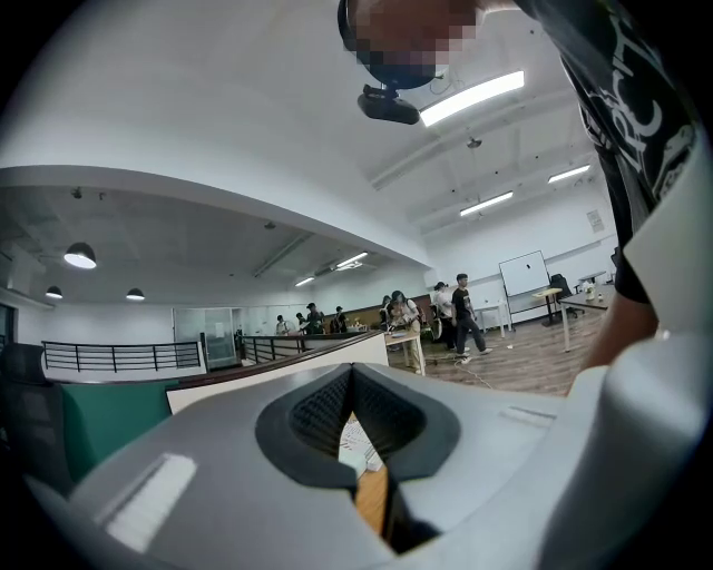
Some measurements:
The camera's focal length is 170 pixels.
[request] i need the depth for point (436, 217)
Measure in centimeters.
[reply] 405.5 centimeters.
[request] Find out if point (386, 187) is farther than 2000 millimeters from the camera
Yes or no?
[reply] yes
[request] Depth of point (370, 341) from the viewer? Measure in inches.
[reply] I'd say 62.0 inches.
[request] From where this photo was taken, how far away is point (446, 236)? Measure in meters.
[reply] Point (446, 236) sits about 4.614 meters away.
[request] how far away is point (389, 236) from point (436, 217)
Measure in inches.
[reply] The distance is about 85.4 inches.
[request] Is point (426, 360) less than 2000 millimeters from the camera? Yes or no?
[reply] no
